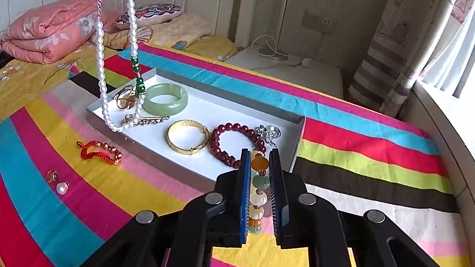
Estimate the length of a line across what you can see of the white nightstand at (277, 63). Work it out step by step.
Actual size ≈ 50.5 cm
Edge pixels: (239, 52), (342, 83)
Apparent size = √((342 - 239)² + (83 - 52)²) = 108 px
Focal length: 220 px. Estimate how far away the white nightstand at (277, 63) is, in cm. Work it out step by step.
Depth = focal length · actual size / apparent size = 220 · 50.5 / 108 = 102.9 cm
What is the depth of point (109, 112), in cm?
29.0
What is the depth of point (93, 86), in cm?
34.7
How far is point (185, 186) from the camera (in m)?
0.226
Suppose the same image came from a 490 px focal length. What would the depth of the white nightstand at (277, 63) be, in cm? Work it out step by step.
Depth = focal length · actual size / apparent size = 490 · 50.5 / 108 = 229.1 cm
